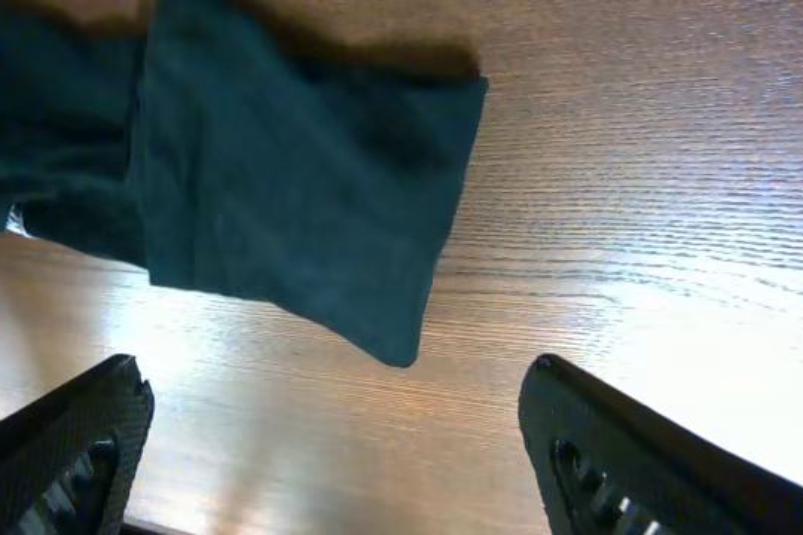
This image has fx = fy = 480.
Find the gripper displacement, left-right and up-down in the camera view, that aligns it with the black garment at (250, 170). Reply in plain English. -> Depth aside, aligning with the black garment needs a move of 4.2 centimeters left and 1.5 centimeters up.
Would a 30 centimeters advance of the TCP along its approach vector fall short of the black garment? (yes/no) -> no
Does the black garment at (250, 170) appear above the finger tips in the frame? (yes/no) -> Yes.
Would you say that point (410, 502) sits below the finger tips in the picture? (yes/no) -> Yes.
